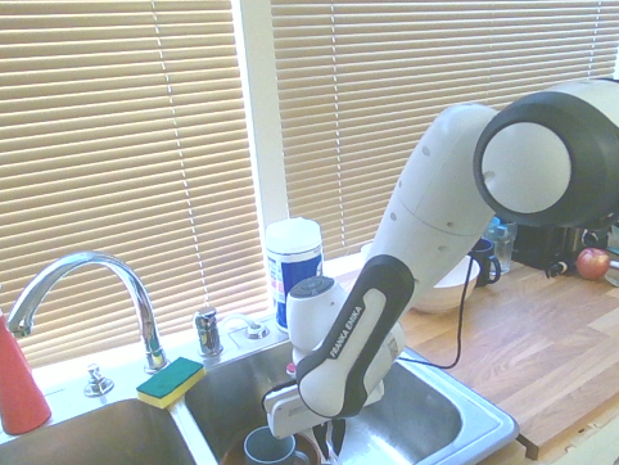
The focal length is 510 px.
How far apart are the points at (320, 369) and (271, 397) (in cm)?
19.8
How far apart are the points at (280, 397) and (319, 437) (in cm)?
11.9
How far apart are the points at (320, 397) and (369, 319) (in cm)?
13.2
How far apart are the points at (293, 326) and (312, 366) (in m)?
0.113
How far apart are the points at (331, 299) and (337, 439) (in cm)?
29.7
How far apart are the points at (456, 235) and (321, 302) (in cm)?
24.4
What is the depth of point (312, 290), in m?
0.722
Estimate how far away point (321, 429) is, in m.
0.850
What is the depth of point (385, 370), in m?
0.685
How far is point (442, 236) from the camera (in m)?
0.536
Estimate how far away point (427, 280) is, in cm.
55.6
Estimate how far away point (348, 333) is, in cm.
59.2
